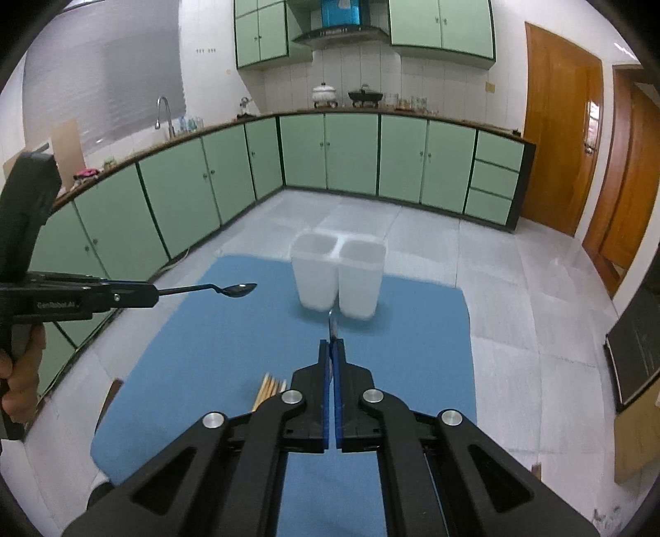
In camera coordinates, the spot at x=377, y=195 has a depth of 2.01 metres.
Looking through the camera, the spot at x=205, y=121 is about 1.74 metres away.
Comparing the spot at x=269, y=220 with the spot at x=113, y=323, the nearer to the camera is the spot at x=113, y=323.
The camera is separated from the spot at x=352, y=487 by 0.23 metres.
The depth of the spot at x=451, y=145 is 1.47 metres.
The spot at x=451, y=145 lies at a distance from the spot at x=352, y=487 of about 1.94 metres.
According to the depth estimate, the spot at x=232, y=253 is 1.54 metres from the camera.
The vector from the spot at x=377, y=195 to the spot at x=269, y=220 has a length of 0.91 metres.
